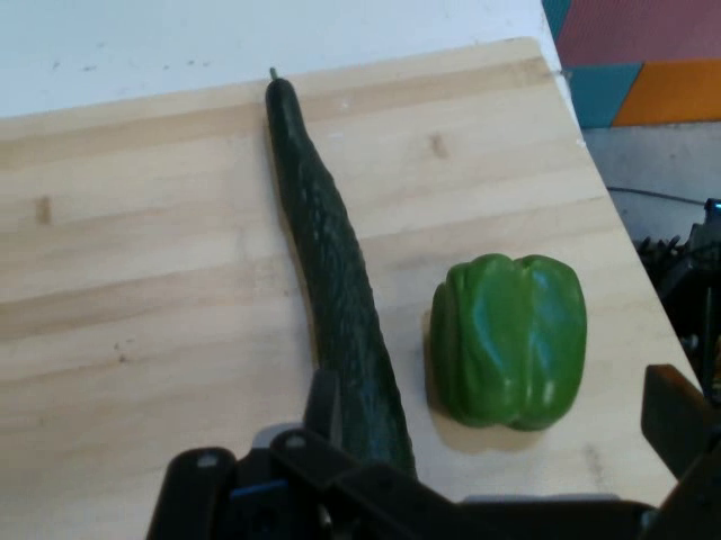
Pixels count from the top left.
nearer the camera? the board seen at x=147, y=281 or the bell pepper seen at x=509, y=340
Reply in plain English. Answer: Going with the bell pepper.
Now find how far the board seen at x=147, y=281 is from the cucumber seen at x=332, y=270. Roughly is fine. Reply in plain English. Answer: Best guess: 0.11 m.
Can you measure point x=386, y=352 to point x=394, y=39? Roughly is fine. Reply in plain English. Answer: Roughly 0.26 m in a straight line.
